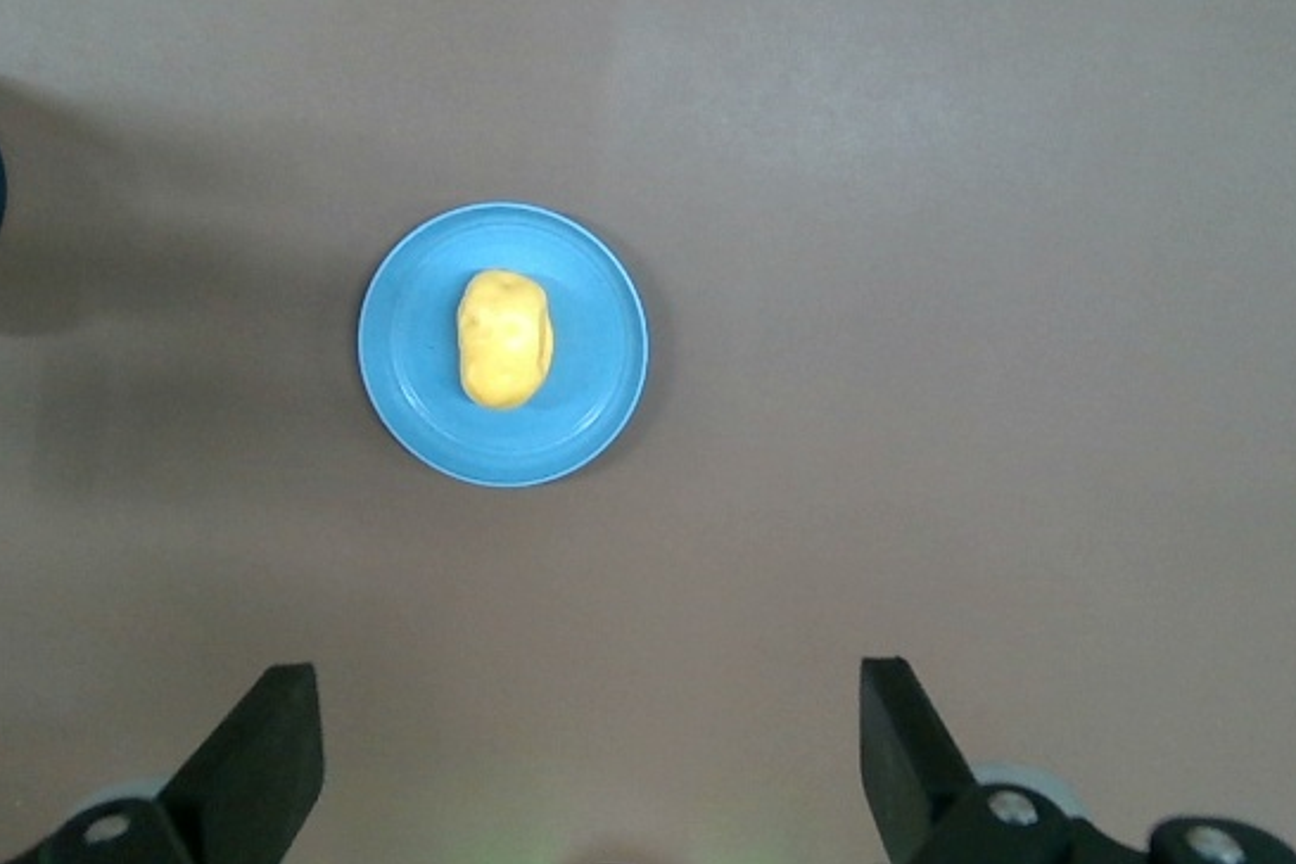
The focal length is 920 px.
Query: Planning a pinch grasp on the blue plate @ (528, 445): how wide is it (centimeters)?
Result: Just about 20.0cm.
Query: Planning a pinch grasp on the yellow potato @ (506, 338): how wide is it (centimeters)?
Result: Just about 6.1cm.
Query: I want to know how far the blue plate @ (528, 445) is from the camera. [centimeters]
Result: Depth: 65.9cm.
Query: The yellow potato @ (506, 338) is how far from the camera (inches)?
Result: Roughly 23.6in from the viewpoint.
